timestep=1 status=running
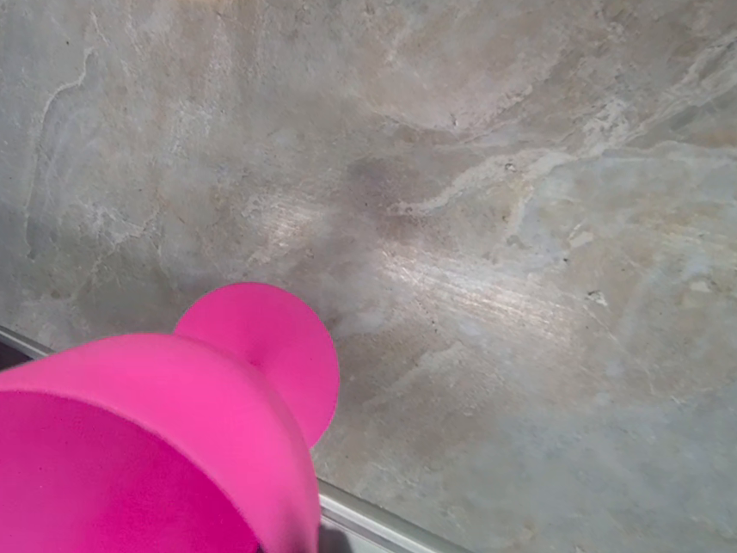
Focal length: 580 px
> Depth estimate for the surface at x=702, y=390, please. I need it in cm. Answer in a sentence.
Seen from the camera, the surface at x=702, y=390 lies at a depth of 30.6 centimeters.
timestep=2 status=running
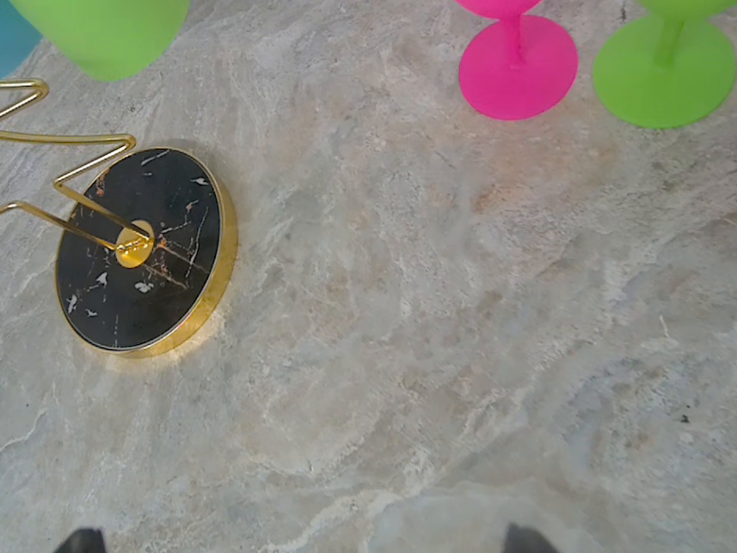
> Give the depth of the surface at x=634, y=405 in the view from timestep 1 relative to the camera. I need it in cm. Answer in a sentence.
The distance between the camera and the surface at x=634, y=405 in the view from timestep 1 comes out to 32.0 centimeters.
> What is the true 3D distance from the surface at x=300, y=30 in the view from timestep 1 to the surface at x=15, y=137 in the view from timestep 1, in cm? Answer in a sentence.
The real-world distance between the surface at x=300, y=30 in the view from timestep 1 and the surface at x=15, y=137 in the view from timestep 1 is approximately 22.8 centimeters.
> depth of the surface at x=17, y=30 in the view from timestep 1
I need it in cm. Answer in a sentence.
Judging by eye, the surface at x=17, y=30 in the view from timestep 1 is 34.0 centimeters from the camera.
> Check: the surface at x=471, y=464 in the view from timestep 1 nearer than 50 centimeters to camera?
Yes
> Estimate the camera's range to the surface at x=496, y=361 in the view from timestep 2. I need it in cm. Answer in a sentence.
The depth of the surface at x=496, y=361 in the view from timestep 2 is 35.2 centimeters.
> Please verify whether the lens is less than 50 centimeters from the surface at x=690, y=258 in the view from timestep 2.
Yes
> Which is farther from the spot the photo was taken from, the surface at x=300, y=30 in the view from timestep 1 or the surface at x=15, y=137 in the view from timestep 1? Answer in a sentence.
Comparing the surface at x=300, y=30 in the view from timestep 1 with the surface at x=15, y=137 in the view from timestep 1, the object at greater depth is the surface at x=15, y=137 in the view from timestep 1.
